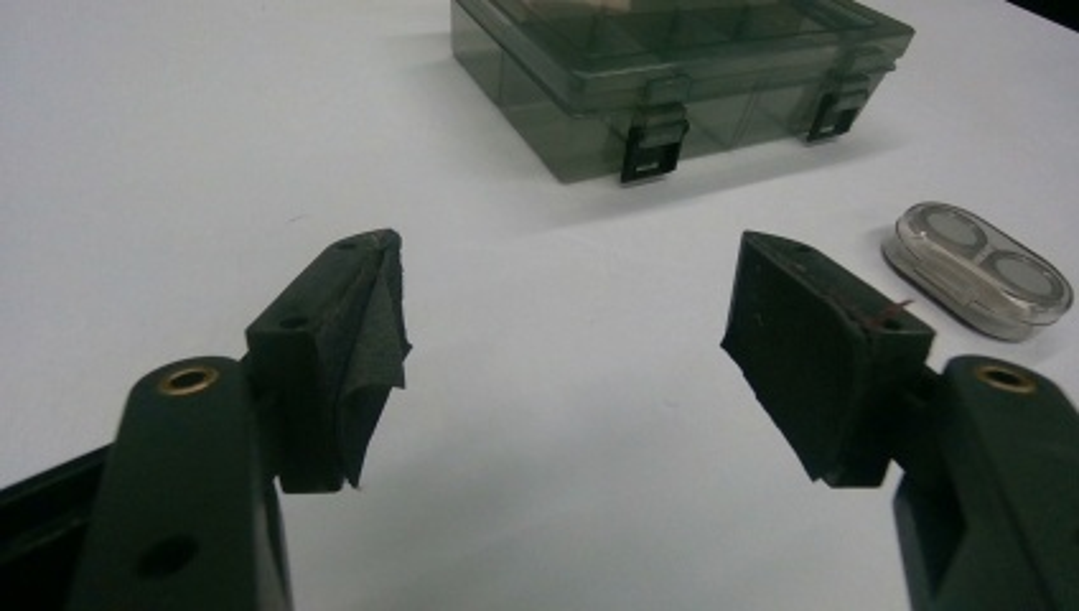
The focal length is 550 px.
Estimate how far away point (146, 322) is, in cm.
15.8
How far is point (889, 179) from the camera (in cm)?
27.4
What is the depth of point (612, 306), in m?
0.189
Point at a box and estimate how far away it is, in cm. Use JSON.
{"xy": [634, 82], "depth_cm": 20.7}
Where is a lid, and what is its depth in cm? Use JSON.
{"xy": [612, 36], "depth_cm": 24.2}
